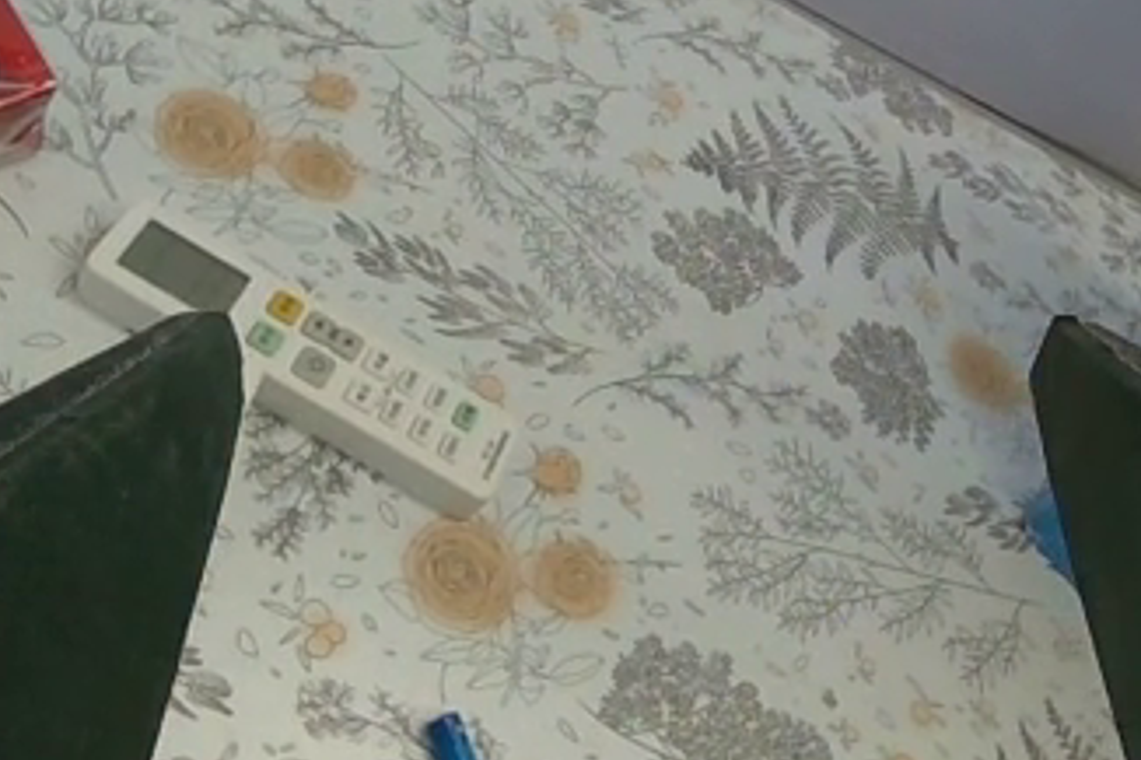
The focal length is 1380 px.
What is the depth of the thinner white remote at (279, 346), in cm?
43.9
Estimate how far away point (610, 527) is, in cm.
48.6
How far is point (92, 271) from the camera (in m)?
0.424
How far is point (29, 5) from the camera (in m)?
0.490
